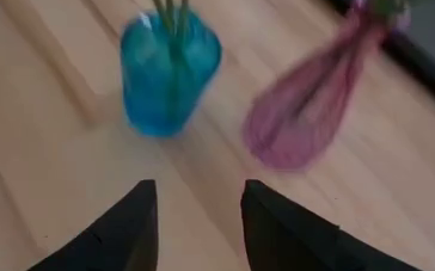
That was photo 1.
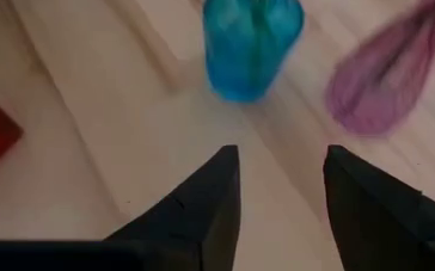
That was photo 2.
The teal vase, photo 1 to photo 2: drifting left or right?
right
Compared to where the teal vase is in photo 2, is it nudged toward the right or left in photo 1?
left
